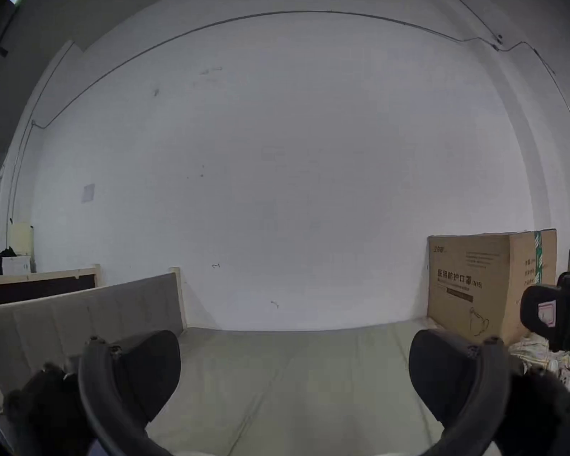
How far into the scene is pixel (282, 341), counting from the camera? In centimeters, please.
Depth: 92.7 cm.

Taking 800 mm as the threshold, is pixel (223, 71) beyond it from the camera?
Yes.

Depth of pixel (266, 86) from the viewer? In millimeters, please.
1172 mm, roughly.

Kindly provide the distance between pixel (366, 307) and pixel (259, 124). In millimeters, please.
Looks like 1253 mm.

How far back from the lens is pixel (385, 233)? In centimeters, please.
Roughly 103.5 cm.

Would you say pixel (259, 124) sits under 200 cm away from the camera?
Yes.

